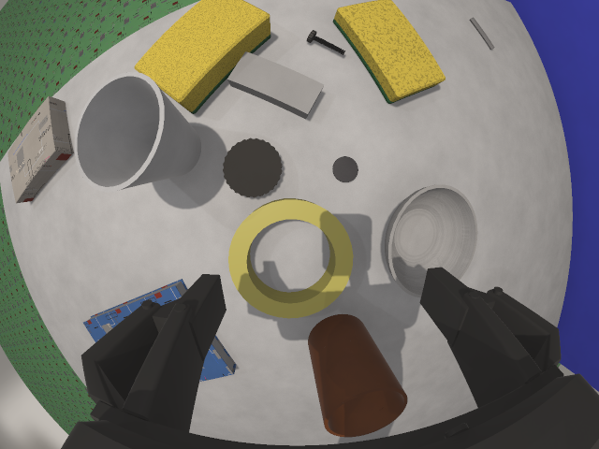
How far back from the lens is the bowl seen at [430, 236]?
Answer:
around 22.9 cm
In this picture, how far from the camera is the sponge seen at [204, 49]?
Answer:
around 15.0 cm
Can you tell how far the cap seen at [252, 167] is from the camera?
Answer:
around 19.6 cm
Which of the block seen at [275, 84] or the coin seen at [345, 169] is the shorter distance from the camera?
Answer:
the block
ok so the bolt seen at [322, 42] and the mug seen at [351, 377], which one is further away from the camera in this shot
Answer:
the bolt
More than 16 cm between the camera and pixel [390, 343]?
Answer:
yes
